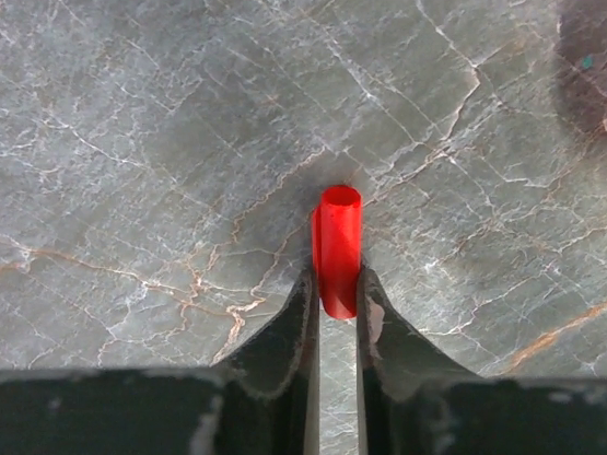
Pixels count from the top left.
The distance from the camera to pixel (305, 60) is 11.2cm.
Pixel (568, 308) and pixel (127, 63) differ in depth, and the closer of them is pixel (127, 63).
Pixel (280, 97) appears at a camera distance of 11.8cm.
